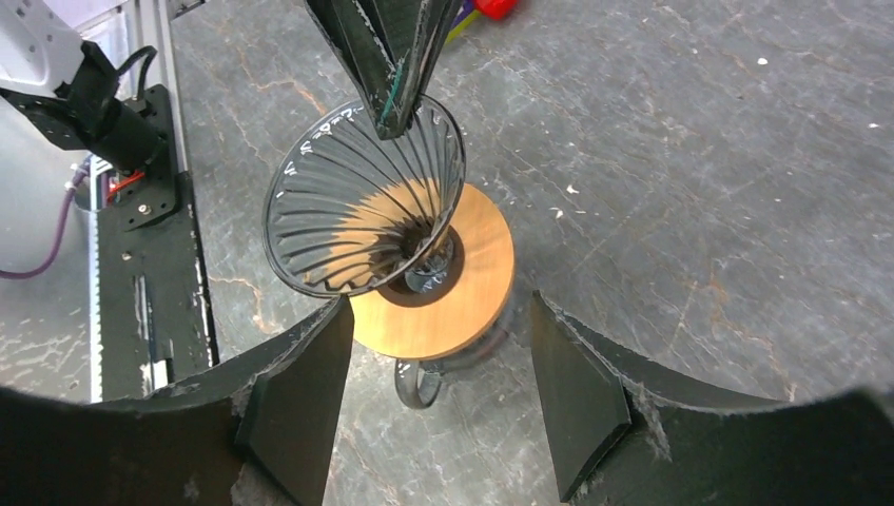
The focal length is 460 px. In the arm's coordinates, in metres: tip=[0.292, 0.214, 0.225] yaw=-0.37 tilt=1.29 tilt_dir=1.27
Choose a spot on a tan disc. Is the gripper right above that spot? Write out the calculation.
Tan disc: at (411, 326)
Going straight down, the gripper lands at: (503, 384)
Offset right in the picture ≈ -0.043 m
Offset up in the picture ≈ 0.022 m
Picture right, in the arm's axes = (cos(yaw), sin(yaw)) = (cos(-0.37), sin(-0.37)) = (0.932, -0.362)
Picture up, in the arm's axes = (-sin(yaw), cos(yaw)) = (0.362, 0.932)
Move = offset right × picture right + offset up × picture up = -0.043 × (0.932, -0.362) + 0.022 × (0.362, 0.932) = (-0.032, 0.036) m
New position = tip + move = (0.292, 0.214) + (-0.032, 0.036) = (0.260, 0.250) m
Length of the move = √((-0.032)² + 0.036²) = 0.048 m
Lined up (within 0.02 m)? 0.048 ≥ 0.02, so no
